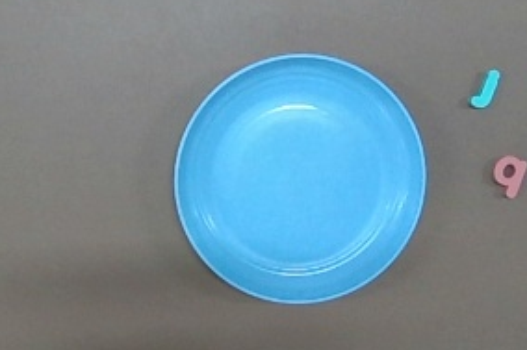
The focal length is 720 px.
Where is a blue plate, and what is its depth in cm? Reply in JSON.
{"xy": [301, 165], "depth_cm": 58.4}
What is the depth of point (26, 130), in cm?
58.1
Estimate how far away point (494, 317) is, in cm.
60.7
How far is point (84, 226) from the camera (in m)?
0.592
